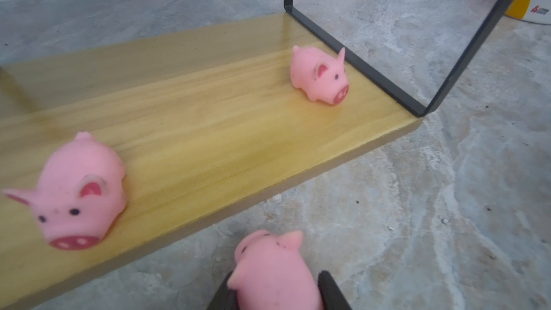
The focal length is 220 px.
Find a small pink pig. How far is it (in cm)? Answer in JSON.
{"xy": [76, 202], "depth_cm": 8.9}
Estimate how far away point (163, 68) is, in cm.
18.7
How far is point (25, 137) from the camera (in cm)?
13.9
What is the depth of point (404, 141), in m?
0.16
